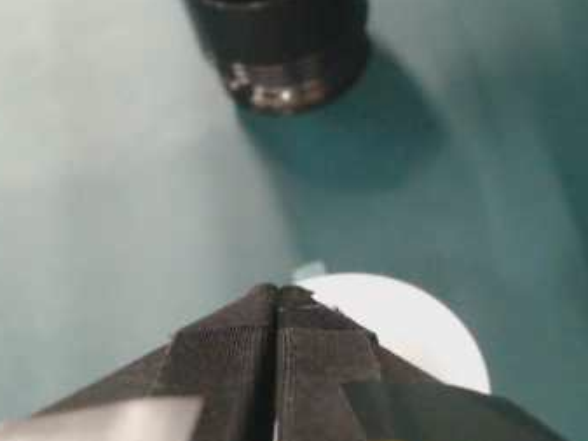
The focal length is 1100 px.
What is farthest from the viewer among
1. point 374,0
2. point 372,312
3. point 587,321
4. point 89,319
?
point 374,0

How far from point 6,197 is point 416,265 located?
0.175 meters

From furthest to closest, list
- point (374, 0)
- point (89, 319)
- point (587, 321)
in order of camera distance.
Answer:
point (374, 0) > point (89, 319) > point (587, 321)

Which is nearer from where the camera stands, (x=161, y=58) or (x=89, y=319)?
(x=89, y=319)

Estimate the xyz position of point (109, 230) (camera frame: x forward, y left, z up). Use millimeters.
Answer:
(434, 72, -4)

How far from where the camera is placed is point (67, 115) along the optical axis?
475 mm

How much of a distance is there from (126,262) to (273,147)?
0.243 feet

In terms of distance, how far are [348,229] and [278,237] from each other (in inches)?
1.05

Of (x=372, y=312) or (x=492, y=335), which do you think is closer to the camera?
(x=372, y=312)

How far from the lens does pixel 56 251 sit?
0.433 m

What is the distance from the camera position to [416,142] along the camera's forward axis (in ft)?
1.401

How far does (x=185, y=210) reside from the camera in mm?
432

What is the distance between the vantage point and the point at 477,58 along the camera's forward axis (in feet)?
1.461

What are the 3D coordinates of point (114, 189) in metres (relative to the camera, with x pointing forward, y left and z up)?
(0.446, 0.072, 0.012)

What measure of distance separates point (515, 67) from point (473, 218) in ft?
0.243

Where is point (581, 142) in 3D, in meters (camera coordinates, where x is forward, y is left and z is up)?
(0.411, -0.108, 0.030)

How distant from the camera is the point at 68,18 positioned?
0.510m

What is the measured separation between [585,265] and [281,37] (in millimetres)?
138

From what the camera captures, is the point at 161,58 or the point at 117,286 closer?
the point at 117,286

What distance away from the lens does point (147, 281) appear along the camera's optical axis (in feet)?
1.363

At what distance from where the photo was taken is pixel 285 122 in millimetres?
447

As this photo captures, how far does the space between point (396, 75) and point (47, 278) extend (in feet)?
0.527

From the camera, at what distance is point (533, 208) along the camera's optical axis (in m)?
0.399
